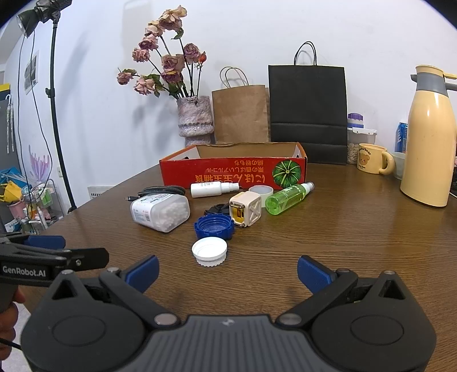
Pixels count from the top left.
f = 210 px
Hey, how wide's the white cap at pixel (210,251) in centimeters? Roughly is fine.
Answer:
Approx. 4 centimeters.
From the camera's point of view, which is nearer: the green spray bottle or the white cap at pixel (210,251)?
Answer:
The white cap.
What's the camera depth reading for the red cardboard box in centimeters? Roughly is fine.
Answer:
Approx. 41 centimeters.
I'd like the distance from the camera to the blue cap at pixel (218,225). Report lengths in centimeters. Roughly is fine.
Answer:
Approx. 29 centimeters.
